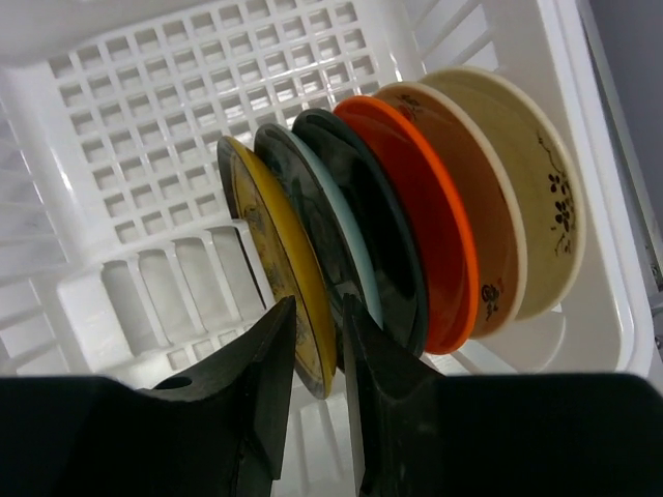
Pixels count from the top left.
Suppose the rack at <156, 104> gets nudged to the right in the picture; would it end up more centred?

yes

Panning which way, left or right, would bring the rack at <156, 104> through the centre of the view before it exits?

left

